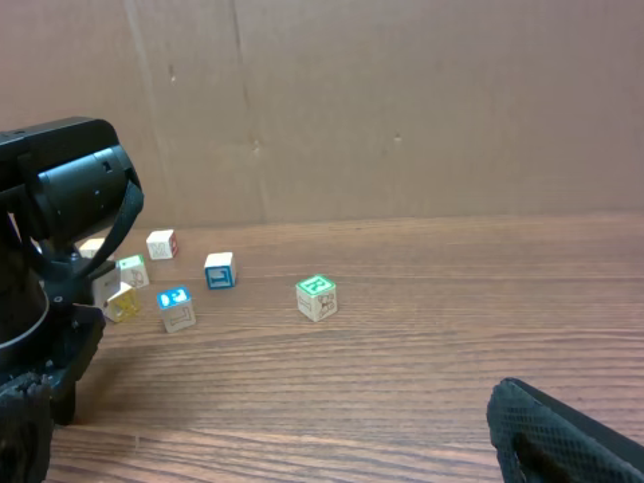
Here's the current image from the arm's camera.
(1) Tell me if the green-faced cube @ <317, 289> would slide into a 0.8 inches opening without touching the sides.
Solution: No.
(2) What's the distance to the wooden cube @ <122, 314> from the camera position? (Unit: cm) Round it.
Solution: Approximately 46 centimetres.
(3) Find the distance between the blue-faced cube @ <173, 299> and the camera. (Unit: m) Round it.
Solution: Approximately 0.43 metres.
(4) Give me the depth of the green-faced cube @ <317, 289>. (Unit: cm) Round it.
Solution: Approximately 42 centimetres.
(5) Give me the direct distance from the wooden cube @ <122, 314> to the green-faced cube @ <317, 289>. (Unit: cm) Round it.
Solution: Approximately 21 centimetres.
